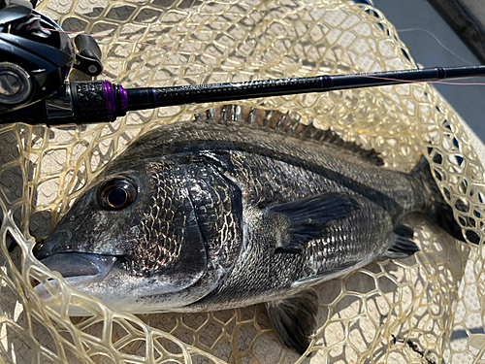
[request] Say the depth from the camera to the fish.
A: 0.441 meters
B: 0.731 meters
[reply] A
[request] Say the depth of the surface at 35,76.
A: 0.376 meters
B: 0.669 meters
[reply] A
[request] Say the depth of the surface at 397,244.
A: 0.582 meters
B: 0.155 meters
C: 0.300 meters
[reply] A
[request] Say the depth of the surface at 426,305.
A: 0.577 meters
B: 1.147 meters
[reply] A
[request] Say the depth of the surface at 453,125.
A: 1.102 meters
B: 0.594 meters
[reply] B
